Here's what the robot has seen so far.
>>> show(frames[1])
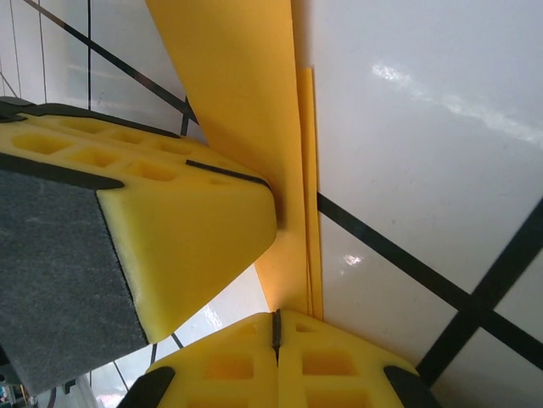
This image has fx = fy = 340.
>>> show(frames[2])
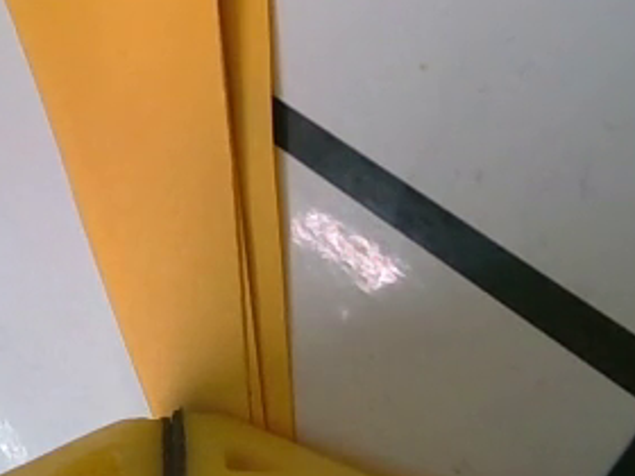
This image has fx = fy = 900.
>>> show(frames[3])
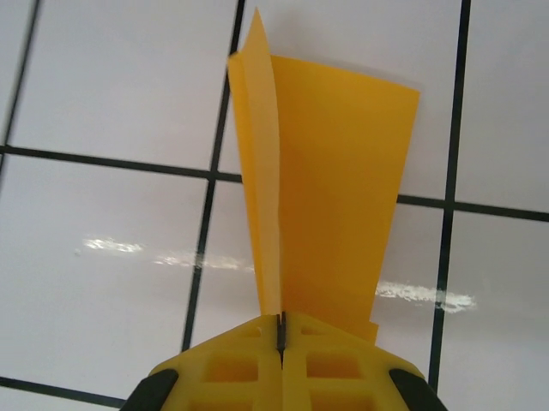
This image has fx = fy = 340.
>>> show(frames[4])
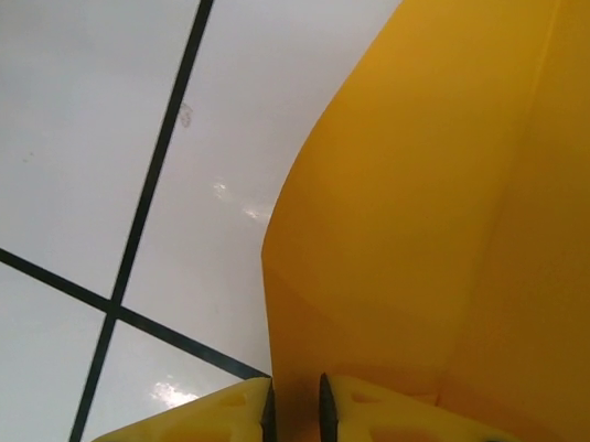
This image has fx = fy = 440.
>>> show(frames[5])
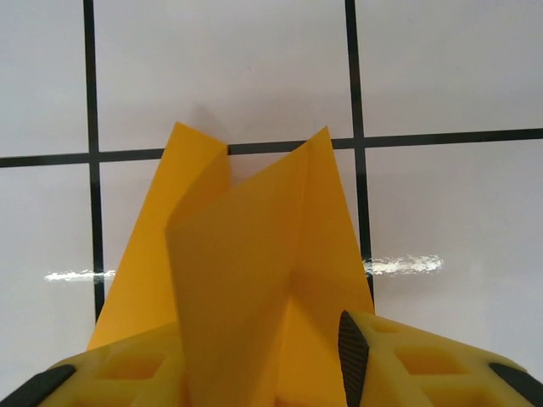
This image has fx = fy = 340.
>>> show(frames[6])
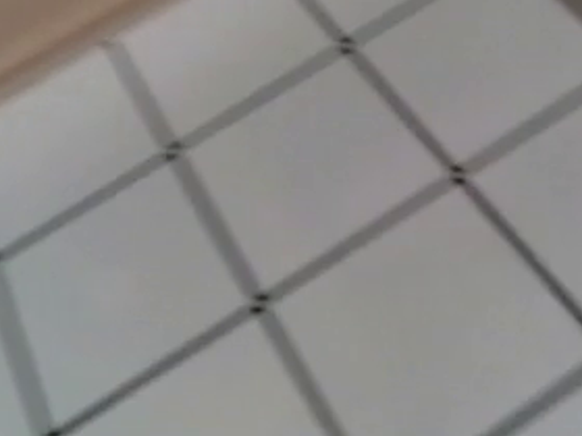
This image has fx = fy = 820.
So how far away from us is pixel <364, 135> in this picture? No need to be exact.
Around 15 in.
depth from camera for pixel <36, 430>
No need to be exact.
Around 14 in.
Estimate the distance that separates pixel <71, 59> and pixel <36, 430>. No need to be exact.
Around 8 in.
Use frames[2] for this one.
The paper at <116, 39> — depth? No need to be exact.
Around 3 in.
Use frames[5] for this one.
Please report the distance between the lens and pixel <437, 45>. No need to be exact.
Around 5 in.
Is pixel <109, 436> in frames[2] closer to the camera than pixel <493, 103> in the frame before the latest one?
Yes.
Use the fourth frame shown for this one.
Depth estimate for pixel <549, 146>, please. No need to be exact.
Around 3 in.
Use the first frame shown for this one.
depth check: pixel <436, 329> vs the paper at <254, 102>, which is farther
The paper at <254, 102>.
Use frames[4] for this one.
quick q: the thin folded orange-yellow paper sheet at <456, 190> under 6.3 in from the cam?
Yes.
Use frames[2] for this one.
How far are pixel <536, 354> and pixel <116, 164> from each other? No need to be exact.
Around 2 in.
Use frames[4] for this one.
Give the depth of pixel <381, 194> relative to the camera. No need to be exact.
Around 4 in.
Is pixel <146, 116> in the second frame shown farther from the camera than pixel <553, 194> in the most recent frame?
No.
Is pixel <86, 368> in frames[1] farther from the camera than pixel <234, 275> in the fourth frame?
No.
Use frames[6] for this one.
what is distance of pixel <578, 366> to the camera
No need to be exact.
Around 12 in.
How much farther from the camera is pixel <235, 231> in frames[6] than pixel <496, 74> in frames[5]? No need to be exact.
10 in.
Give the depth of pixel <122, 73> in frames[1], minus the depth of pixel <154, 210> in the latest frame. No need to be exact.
-10 in.
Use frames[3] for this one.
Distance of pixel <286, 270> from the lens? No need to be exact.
Around 6 in.
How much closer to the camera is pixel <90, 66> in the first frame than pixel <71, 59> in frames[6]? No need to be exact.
11 in.
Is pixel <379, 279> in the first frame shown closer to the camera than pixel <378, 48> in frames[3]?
Yes.
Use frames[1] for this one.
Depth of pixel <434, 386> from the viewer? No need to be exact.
Around 3 in.
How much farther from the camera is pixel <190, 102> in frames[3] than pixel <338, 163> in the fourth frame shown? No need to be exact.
2 in.
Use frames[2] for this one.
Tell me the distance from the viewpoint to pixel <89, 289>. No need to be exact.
Around 4 in.
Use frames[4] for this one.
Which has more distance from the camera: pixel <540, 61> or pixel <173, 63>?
Pixel <173, 63>.
